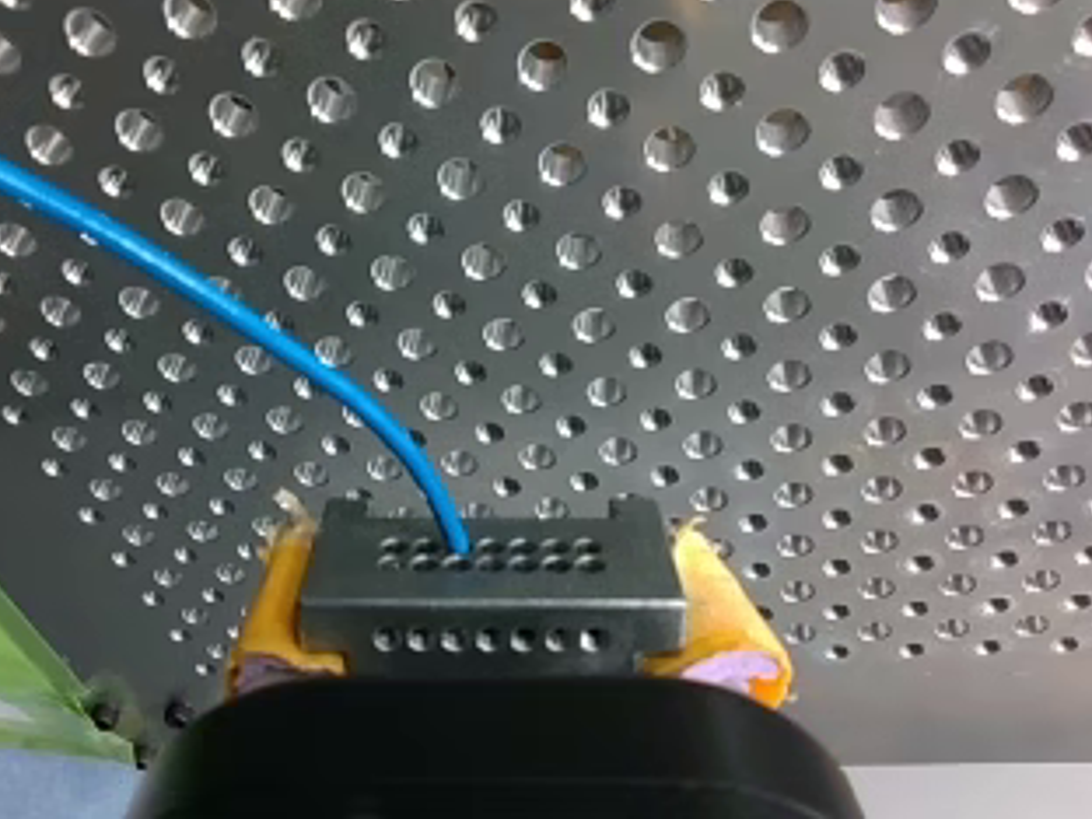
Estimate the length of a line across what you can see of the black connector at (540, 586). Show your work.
True size ≈ 4.1 cm
Endpoints: (302, 586), (677, 586)
Apparent size = 677 - 302 = 375 px
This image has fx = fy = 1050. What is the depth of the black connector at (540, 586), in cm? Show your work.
Depth = focal length · true size / apparent size = 1050 · 4.1 / 375 = 11.5 cm
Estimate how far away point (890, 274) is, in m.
0.212
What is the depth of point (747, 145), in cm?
19.5
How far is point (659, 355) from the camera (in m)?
0.235
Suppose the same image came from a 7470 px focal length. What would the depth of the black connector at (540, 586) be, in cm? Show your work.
Depth = focal length · true size / apparent size = 7470 · 4.1 / 375 = 81.7 cm
